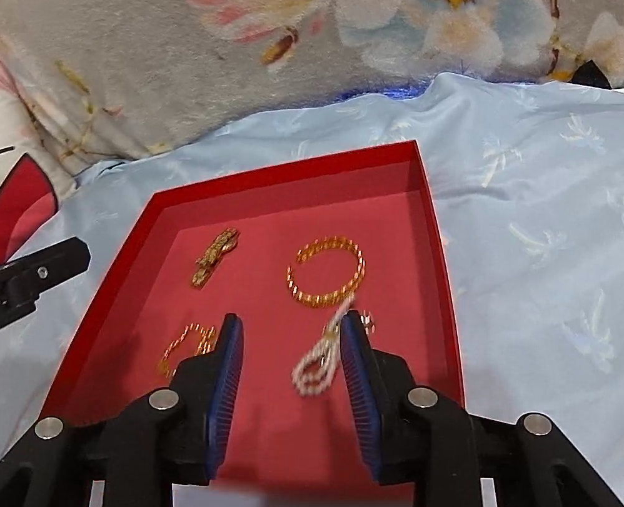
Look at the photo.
If you measured from the camera, would pixel (404, 251) or pixel (188, 492) be closer? pixel (188, 492)
what is distance of pixel (67, 374) to the camera
I need it in millimetres. No need to be exact. Spell it out. two hundred fifteen millimetres
Pixel (214, 393): more than 100 millimetres from the lens or not? no
If you measured straight from pixel (67, 374) to pixel (257, 484) with a ruler, what would you get (millimetres)? No need to be exact. Spell it out. one hundred forty-five millimetres
What's the distance from my viewpoint to pixel (31, 371) (millimetres)? No need to be exact. Spell it out. two hundred eighty-one millimetres
What's the depth of pixel (257, 484) in this frame (millimetres)? No need to be exact. Spell it out. one hundred eighty-three millimetres
Find out if pixel (567, 210) is farther than 200 millimetres from the camera yes
What distance separates pixel (188, 492) from pixel (31, 371) (millimetres)? No need to be exact. Spell it out. two hundred fifteen millimetres
